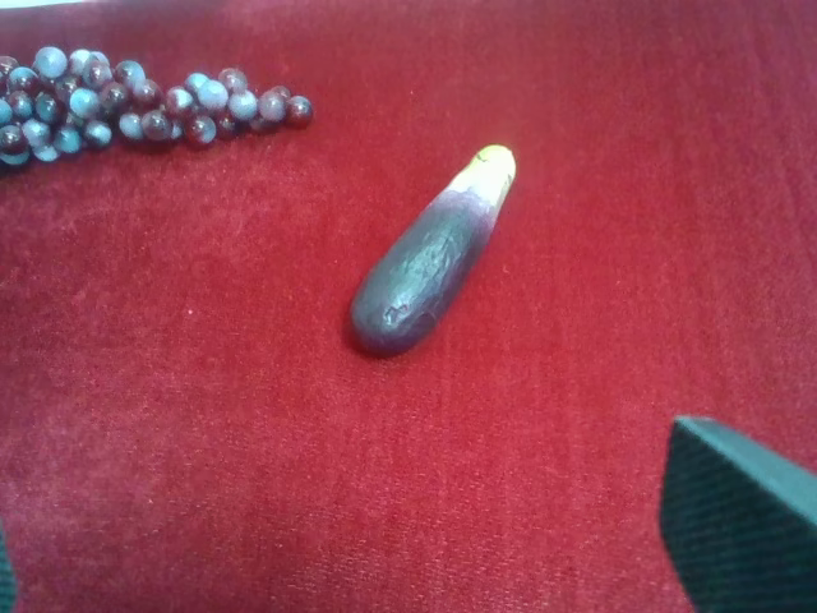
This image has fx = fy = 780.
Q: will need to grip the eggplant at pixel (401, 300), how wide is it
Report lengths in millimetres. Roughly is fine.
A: roughly 40 mm
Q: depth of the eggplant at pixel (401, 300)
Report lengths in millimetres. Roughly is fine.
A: roughly 390 mm
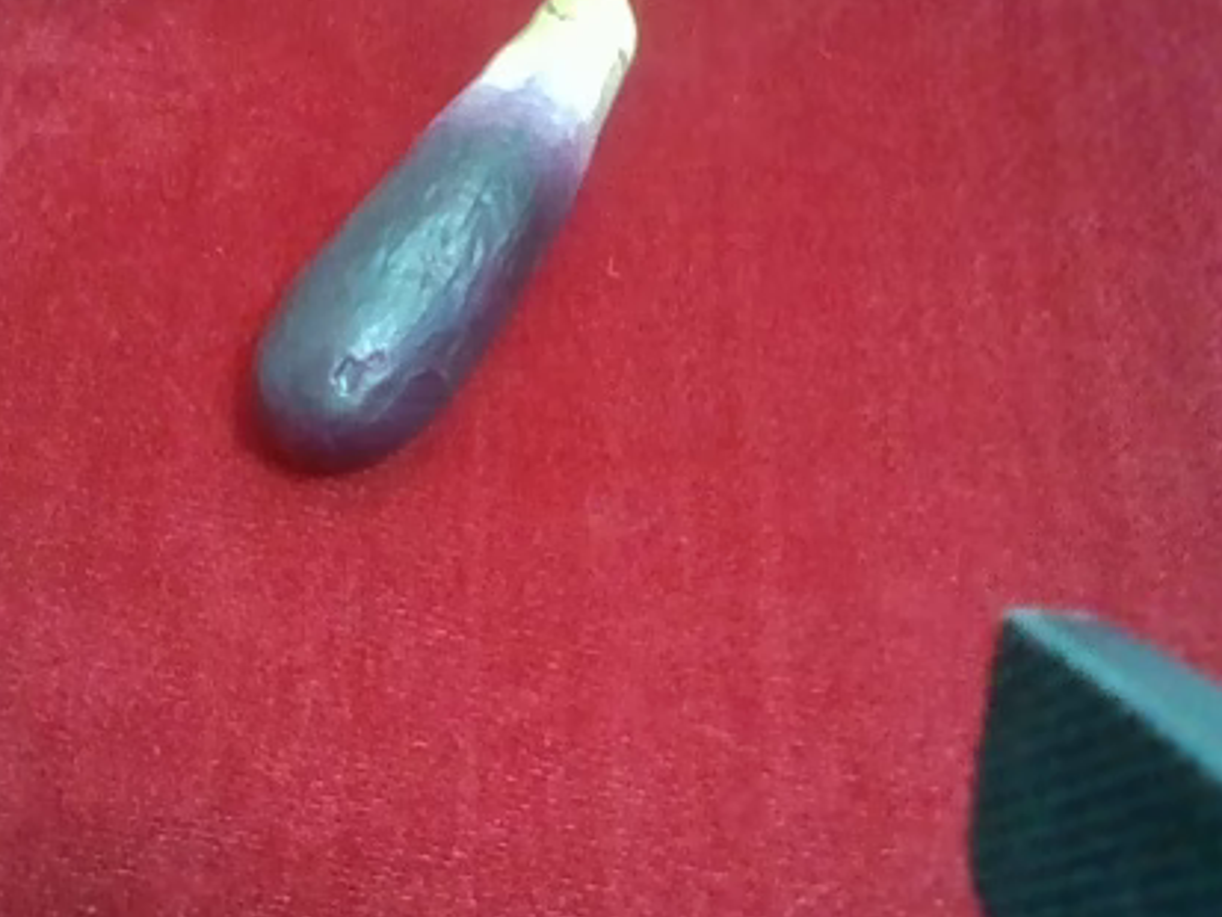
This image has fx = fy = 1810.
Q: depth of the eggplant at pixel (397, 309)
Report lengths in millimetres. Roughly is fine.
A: roughly 392 mm
